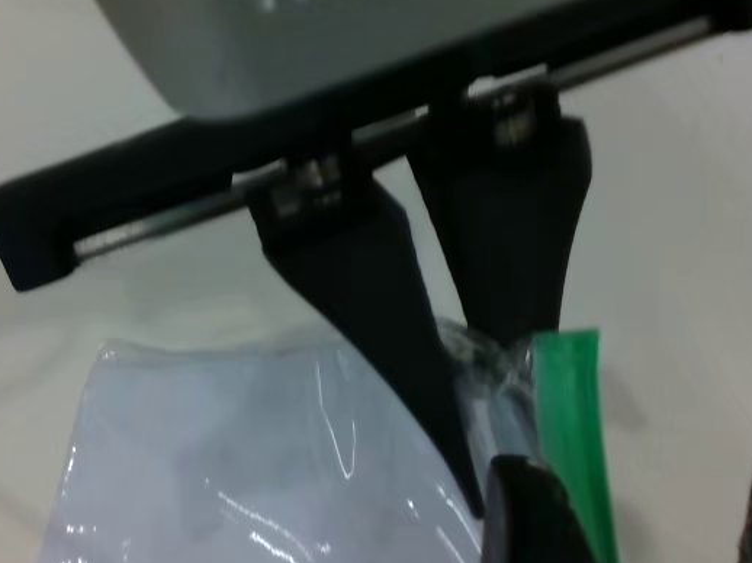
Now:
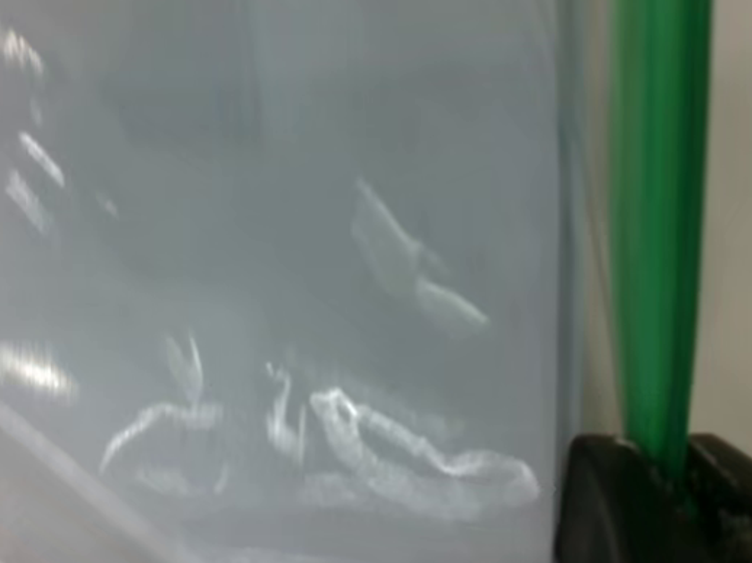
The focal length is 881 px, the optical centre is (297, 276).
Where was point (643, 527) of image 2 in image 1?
on the gripper
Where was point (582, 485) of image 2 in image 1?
on the gripper
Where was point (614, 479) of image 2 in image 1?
on the gripper
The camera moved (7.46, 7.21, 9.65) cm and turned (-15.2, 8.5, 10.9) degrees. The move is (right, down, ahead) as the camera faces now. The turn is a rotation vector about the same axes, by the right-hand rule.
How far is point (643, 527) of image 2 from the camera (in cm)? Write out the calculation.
Same point in image 1: it moves with the camera, so can't triangulate
Estimated depth ≈ 10.3 cm
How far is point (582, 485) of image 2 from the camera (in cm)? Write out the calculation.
Same point in image 1: it moves with the camera, so can't triangulate
Estimated depth ≈ 11.7 cm
